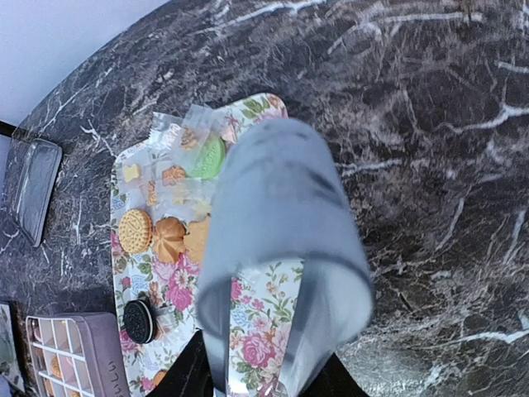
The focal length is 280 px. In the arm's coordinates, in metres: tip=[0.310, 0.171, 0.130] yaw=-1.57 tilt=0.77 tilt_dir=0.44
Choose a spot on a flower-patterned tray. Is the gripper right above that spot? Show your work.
Flower-patterned tray: pixel (140, 275)
Where the gripper would land: (257, 342)
Offset right in the picture ≈ -0.181 m
Offset up in the picture ≈ 0.015 m
Picture right, in the arm's axes = (cos(yaw), sin(yaw)) = (cos(-1.57), sin(-1.57)) = (0.001, -1.000)
Picture up, in the arm's axes = (-sin(yaw), cos(yaw)) = (1.000, 0.001)
Move = offset right × picture right + offset up × picture up = -0.181 × (0.001, -1.000) + 0.015 × (1.000, 0.001) = (0.015, 0.181) m
Target = tip + move = (0.310, 0.171) + (0.015, 0.181) = (0.325, 0.352) m
Distance to move = √(0.015² + 0.181²) = 0.182 m
Lined up (within 0.02 m)? 0.182 ≥ 0.02, so no
